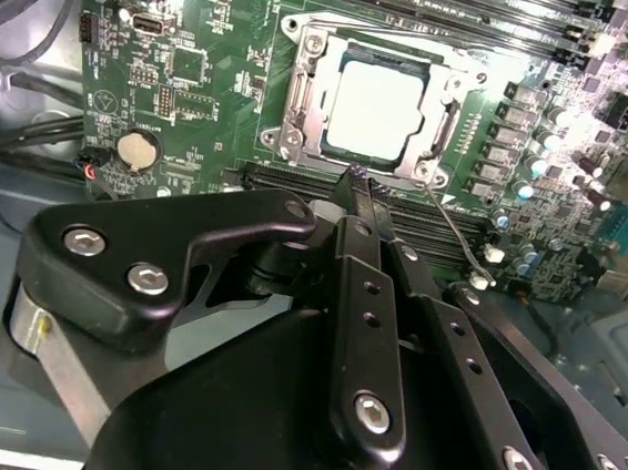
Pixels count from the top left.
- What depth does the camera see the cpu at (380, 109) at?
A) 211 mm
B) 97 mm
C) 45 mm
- A) 211 mm
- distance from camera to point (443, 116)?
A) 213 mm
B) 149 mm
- A) 213 mm
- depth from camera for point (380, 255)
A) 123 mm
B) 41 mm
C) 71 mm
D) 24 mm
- A) 123 mm
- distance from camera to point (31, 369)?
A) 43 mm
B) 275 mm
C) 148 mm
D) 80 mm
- D) 80 mm
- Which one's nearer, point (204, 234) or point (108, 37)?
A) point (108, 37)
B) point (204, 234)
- B) point (204, 234)
